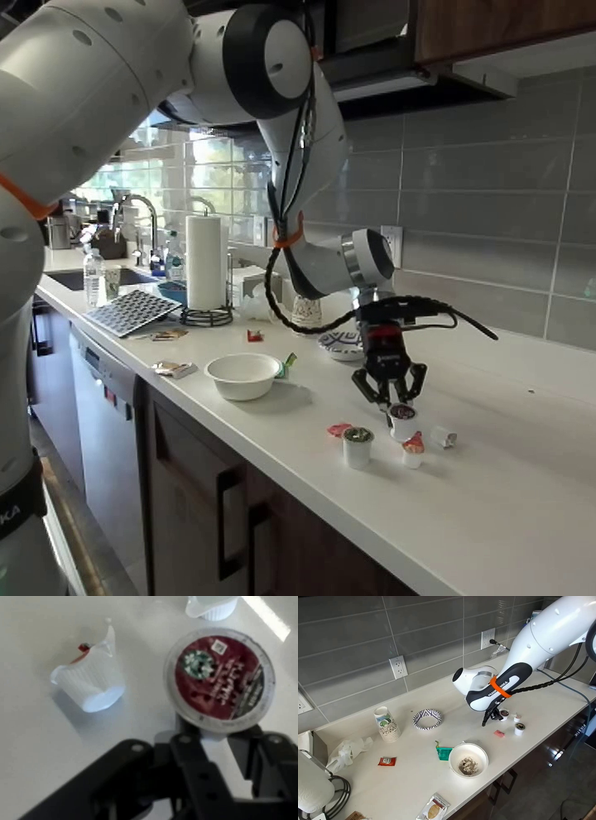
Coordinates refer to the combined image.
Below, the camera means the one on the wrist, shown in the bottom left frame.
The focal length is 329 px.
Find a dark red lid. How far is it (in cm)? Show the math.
Location: (219, 676)
Endpoints: (164, 668), (273, 692)
Span in pixels = sqrt((273 - 164)^2 + (692 - 668)^2) = 112 px
True span ≈ 4.7 cm
Distance = focal length * true span / span in pixels = 329 * 4.7 / 112 = 13.8 cm
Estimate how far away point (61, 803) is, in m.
0.094
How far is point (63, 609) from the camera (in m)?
0.221
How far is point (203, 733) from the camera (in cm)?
14.3
